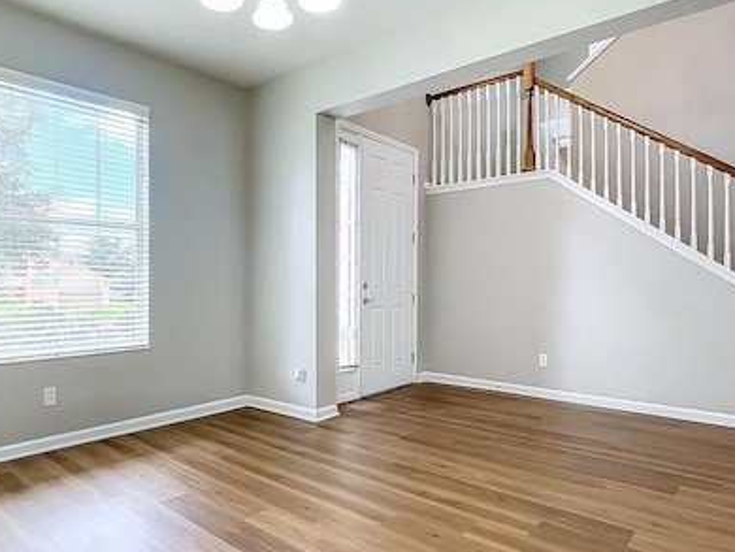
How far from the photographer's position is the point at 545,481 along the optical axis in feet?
9.44

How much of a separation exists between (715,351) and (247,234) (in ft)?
12.6

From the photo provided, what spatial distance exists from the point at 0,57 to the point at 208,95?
1.56 metres

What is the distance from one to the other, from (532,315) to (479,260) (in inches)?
30.9

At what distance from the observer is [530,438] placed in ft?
12.1

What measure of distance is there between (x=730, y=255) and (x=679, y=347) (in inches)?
33.0

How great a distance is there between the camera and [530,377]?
202 inches

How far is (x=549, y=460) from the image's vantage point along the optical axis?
3.22 meters

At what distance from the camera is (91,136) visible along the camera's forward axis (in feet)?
10.8

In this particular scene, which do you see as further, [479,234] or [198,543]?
[479,234]

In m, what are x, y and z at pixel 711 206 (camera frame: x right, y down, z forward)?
(2.66, -0.55, 4.36)

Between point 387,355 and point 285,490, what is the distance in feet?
8.70

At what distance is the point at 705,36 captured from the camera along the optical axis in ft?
17.8

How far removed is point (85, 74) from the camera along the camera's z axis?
3246 millimetres

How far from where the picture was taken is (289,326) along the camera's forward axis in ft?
13.5

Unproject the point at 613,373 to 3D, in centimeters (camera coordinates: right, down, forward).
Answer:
(209, 86, 469)

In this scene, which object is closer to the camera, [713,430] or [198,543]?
[198,543]

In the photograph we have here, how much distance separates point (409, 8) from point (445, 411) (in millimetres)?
3098

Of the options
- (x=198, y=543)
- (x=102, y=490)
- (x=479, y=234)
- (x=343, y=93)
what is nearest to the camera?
(x=198, y=543)

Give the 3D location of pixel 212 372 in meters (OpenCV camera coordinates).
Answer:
(-1.34, 0.81, 4.10)

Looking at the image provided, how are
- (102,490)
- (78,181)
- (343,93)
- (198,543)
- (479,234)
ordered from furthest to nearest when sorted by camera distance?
(479,234) > (343,93) > (78,181) > (102,490) > (198,543)

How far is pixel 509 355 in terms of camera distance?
526 cm

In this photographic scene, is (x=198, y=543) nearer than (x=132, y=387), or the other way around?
(x=198, y=543)
